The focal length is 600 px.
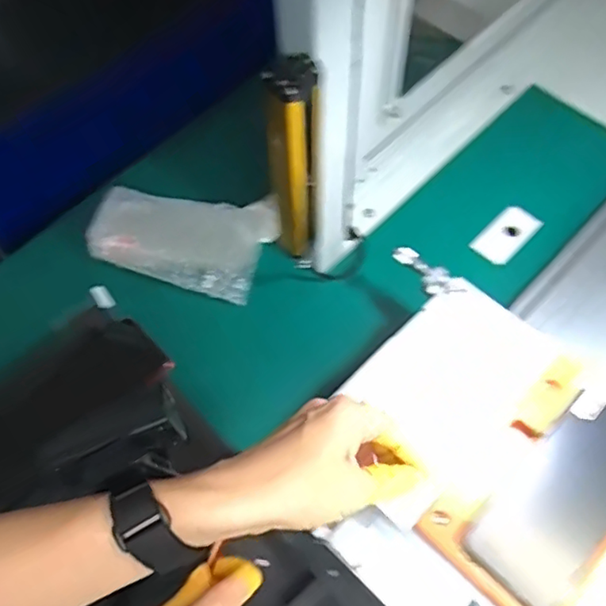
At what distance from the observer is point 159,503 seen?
296 millimetres

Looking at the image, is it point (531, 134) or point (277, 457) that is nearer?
point (277, 457)

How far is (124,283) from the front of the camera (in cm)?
66.1

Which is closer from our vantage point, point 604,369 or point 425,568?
point 425,568

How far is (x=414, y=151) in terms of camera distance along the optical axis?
71.1cm

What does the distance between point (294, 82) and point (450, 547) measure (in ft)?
1.072

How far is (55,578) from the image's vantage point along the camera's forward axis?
0.298 metres

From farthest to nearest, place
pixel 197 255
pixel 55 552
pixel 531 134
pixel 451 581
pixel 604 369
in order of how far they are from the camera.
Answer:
pixel 531 134
pixel 197 255
pixel 604 369
pixel 451 581
pixel 55 552

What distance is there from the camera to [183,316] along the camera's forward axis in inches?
25.80

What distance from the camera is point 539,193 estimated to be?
27.43 inches

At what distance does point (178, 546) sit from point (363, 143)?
446 mm

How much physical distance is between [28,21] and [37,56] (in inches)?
3.60

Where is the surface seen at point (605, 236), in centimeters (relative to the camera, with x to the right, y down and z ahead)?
(29.8, -6.5, 59.3)

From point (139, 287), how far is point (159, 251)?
0.048 metres

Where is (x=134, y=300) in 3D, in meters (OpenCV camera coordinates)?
(-0.184, -0.003, 0.658)

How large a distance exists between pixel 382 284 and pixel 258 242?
0.143 meters

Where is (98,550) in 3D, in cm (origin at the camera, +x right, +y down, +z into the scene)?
(-10.1, 12.2, 29.9)

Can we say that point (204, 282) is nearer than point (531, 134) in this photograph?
Yes

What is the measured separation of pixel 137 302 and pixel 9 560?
395 millimetres

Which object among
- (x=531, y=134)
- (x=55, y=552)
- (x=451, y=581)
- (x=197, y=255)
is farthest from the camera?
(x=531, y=134)

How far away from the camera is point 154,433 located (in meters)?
0.317

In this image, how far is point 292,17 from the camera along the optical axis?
1.303 ft

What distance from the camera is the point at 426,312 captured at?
0.530 meters
